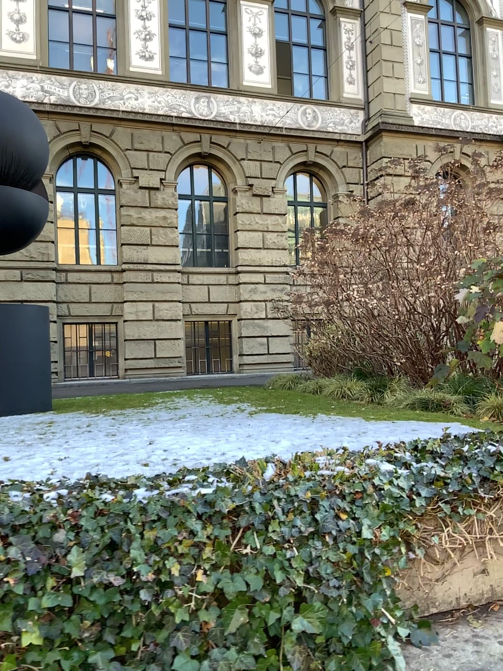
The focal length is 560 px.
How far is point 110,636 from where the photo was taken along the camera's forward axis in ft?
5.37

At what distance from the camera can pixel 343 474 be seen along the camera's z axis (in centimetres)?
219

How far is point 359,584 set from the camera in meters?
1.84

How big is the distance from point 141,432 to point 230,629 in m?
2.67

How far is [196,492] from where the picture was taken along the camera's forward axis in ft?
6.56

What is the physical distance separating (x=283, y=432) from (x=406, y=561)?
6.79 feet

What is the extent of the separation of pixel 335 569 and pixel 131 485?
771 mm

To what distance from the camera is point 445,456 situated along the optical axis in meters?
2.43

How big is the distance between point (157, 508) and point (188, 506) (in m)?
0.11

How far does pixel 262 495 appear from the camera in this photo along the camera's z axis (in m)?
2.00

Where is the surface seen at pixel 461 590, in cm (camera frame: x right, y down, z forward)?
(85, 106, 225)

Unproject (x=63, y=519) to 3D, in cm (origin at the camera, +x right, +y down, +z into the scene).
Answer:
(-59, 60, 174)

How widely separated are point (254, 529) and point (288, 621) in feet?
0.95

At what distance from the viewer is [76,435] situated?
14.0 ft

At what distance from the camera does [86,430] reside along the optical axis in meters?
4.58

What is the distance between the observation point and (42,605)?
1.57 metres

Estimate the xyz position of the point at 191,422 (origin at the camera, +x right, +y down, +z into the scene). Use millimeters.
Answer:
(-515, 817, 4840)
